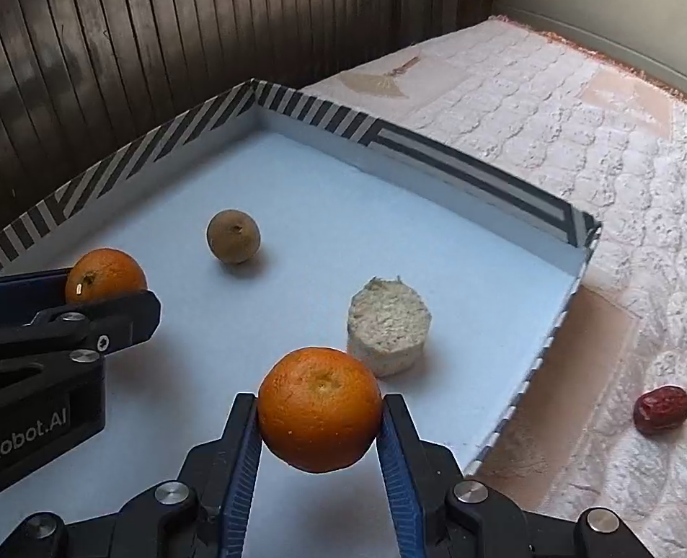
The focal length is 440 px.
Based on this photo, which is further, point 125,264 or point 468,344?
point 468,344

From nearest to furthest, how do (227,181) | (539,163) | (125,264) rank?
(125,264), (227,181), (539,163)

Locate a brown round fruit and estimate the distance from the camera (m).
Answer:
[233, 235], 0.189 m

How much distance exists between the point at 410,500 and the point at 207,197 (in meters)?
0.204

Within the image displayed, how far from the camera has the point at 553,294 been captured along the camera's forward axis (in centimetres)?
19.2

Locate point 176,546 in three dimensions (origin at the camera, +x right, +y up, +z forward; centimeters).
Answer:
(-2.8, -4.6, 6.3)

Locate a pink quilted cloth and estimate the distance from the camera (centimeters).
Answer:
(668, 231), 22.9 centimeters

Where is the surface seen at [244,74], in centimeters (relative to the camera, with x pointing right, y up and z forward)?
(-10.1, 21.6, 42.5)

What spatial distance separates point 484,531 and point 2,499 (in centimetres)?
17.6

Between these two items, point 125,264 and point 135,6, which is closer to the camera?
point 125,264

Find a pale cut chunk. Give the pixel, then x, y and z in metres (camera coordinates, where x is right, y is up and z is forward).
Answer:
(388, 325), at (0.016, -0.017, 0.159)

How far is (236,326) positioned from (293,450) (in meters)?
0.087

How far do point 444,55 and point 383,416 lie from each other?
399 millimetres

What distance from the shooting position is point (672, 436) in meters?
0.144

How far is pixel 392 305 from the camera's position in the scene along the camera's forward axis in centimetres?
16.4

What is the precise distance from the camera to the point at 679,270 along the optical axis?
0.681 feet

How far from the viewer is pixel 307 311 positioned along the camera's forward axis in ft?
0.613

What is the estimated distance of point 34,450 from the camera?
0.064m

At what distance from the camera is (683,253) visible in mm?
218

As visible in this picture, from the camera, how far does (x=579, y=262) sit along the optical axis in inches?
7.57
